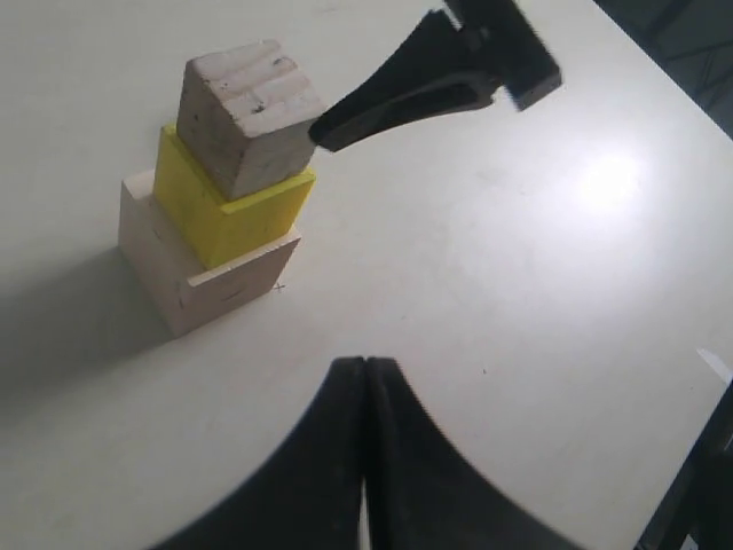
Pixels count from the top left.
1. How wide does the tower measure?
8.6 cm.
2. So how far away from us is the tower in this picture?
27.9 cm.
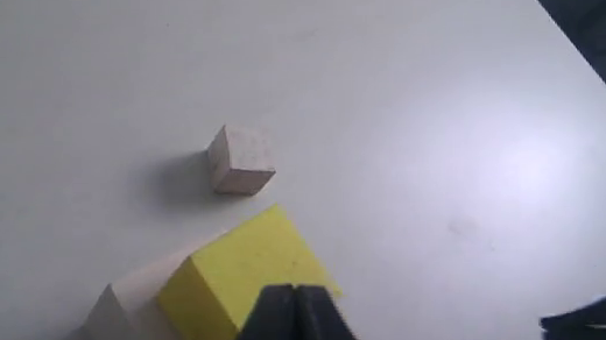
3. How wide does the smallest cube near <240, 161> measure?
5.1 cm.
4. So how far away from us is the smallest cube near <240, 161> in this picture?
42.5 cm.
